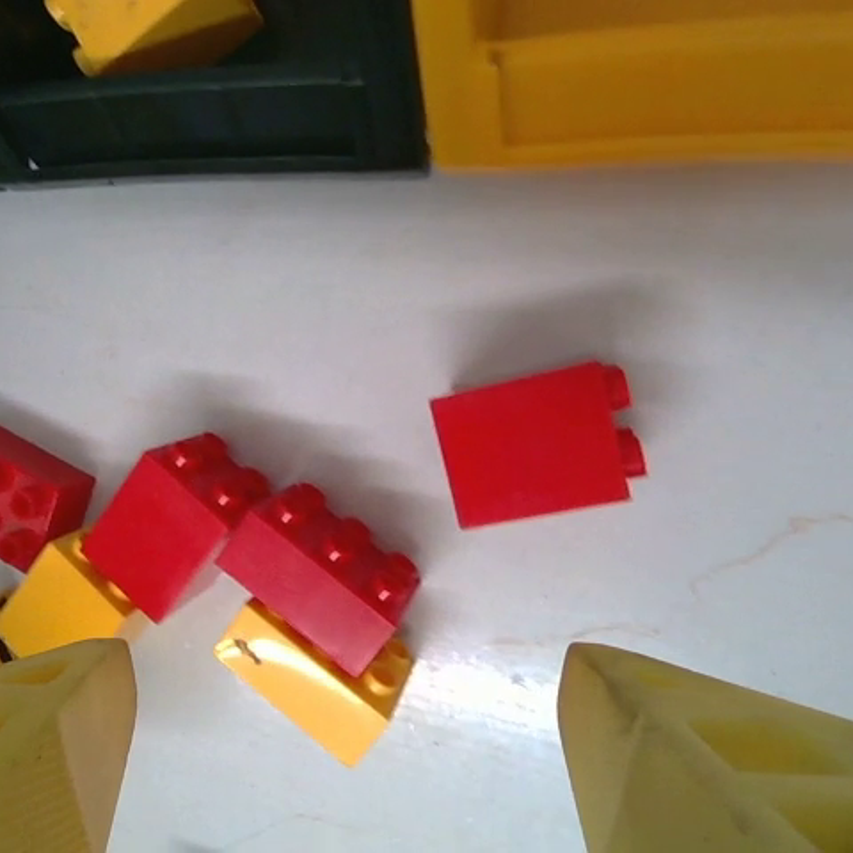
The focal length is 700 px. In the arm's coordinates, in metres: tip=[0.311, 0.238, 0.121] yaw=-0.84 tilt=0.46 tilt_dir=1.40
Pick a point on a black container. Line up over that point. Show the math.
Black container: pixel (217, 116)
Spot straight below the gripper: (457, 507)
Gap right in the image ≈ -0.051 m
Gap up in the image ≈ 0.097 m
Image right, in the arm's axes = (cos(yaw), sin(yaw)) = (cos(-0.84), sin(-0.84)) = (0.667, -0.745)
Image up, in the arm's axes = (-sin(yaw), cos(yaw)) = (0.745, 0.667)
Move = gap right * image right + gap up * image up = -0.051 * (0.667, -0.745) + 0.097 * (0.745, 0.667) = (0.038, 0.103) m
Goal = tip + move = (0.311, 0.238) + (0.038, 0.103) = (0.349, 0.341) m
Distance to move = sqrt(0.038^2 + 0.103^2) = 0.110 m
Lined up to begin with (within 0.02 m)? 0.110 >= 0.02, so no
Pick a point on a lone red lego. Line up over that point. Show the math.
Lone red lego: pixel (528, 445)
Spot straight below the gripper: (457, 507)
Gap right in the image ≈ 0.019 m
Gap up in the image ≈ 0.023 m
Image right, in the arm's axes = (cos(yaw), sin(yaw)) = (cos(-0.84), sin(-0.84)) = (0.667, -0.745)
Image up, in the arm's axes = (-sin(yaw), cos(yaw)) = (0.745, 0.667)
Move = gap right * image right + gap up * image up = 0.019 * (0.667, -0.745) + 0.023 * (0.745, 0.667) = (0.030, 0.001) m
Goal = tip + move = (0.311, 0.238) + (0.030, 0.001) = (0.341, 0.239) m
Distance to move = sqrt(0.030^2 + 0.001^2) = 0.030 m
Lined up to begin with (within 0.02 m)? 0.030 >= 0.02, so no
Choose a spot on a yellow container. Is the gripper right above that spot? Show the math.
Yellow container: pixel (661, 89)
Spot straight below the gripper: (457, 507)
Gap right in the image ≈ 0.042 m
Gap up in the image ≈ 0.094 m
Image right, in the arm's axes = (cos(yaw), sin(yaw)) = (cos(-0.84), sin(-0.84)) = (0.667, -0.745)
Image up, in the arm's axes = (-sin(yaw), cos(yaw)) = (0.745, 0.667)
Move = gap right * image right + gap up * image up = 0.042 * (0.667, -0.745) + 0.094 * (0.745, 0.667) = (0.098, 0.031) m
Goal = tip + move = (0.311, 0.238) + (0.098, 0.031) = (0.409, 0.269) m
Distance to move = sqrt(0.098^2 + 0.031^2) = 0.103 m
Lined up (within 0.02 m)? 0.103 >= 0.02, so no
